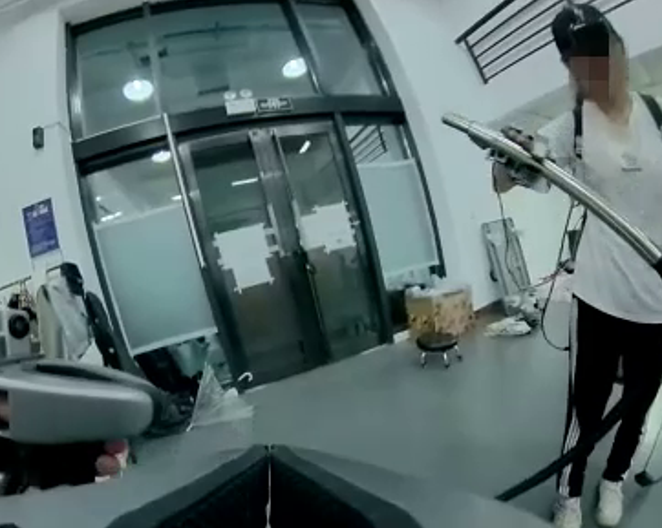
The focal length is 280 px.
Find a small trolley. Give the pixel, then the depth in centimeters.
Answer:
(437,340), 221.8 centimeters

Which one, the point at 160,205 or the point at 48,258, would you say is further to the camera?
the point at 160,205

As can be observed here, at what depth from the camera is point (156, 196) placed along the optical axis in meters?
2.193

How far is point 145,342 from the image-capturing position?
2078 mm

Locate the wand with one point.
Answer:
(573, 192)

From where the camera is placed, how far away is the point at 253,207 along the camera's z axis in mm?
2521

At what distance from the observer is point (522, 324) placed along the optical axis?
2.497m

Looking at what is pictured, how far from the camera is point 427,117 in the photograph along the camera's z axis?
3.002 metres

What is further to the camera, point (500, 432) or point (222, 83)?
point (222, 83)

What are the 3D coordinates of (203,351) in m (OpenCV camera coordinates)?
(-1.191, 0.822, 2.328)

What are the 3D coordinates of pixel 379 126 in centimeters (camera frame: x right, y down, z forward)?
(58.5, -156.3, 313.6)

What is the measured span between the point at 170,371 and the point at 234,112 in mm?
2588

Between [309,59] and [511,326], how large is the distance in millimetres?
3506

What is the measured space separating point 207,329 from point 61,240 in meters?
1.500

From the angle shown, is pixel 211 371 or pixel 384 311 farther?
pixel 384 311

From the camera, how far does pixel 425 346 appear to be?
2.198 metres

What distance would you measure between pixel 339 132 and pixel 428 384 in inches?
97.72

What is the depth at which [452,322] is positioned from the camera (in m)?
2.710

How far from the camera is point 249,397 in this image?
7.324 feet
